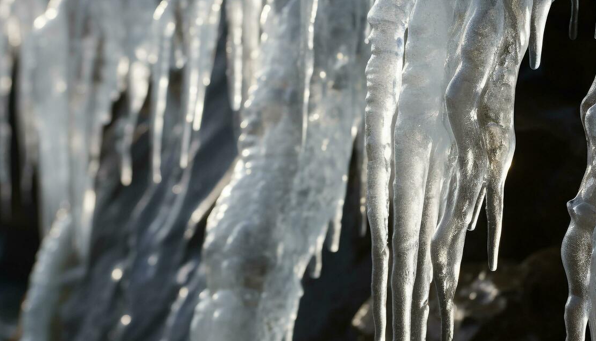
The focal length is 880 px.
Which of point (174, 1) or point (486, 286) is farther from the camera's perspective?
point (174, 1)

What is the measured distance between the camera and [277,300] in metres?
2.34

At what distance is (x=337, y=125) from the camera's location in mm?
2368

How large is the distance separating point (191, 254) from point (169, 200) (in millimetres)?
562

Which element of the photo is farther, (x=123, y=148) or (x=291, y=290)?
(x=123, y=148)

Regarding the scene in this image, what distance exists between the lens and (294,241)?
7.86ft

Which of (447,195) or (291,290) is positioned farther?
(291,290)

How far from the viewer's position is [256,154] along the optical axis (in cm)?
246

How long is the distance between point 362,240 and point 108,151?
2659 millimetres

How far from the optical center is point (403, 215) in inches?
63.4

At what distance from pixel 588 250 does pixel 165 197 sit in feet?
9.56

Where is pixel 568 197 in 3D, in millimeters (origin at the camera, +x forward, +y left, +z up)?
(2446, -760, -76)

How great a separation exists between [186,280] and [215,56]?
1.27m

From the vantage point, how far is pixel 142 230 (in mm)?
4129

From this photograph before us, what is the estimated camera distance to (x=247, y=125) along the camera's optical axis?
251 centimetres

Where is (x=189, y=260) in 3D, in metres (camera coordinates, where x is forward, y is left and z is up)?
(3.58, 0.44, -0.37)

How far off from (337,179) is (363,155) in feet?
0.83

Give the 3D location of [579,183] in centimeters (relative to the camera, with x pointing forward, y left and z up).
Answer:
(243, -79, -4)

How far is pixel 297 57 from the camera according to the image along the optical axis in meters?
2.49

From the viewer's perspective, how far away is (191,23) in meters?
2.99

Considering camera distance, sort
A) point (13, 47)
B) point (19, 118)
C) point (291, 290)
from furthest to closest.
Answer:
1. point (19, 118)
2. point (13, 47)
3. point (291, 290)

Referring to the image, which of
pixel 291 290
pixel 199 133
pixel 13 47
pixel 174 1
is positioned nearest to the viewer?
pixel 291 290

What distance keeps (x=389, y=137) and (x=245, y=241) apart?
2.60 feet
